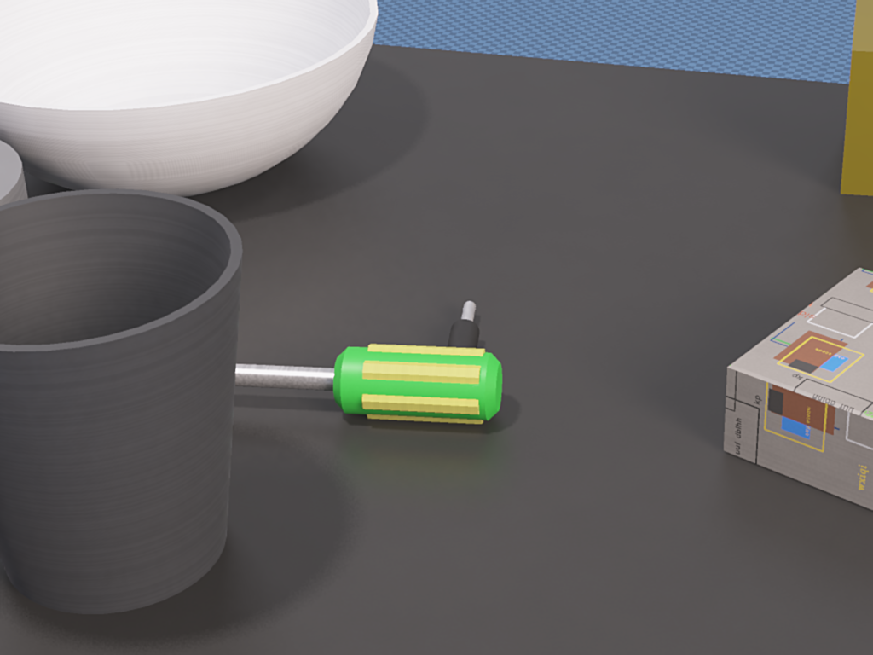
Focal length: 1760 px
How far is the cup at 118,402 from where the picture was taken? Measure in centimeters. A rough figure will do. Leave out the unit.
44
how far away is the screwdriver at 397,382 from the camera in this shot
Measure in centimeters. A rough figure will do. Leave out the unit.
54
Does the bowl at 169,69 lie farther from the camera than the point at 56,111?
Yep
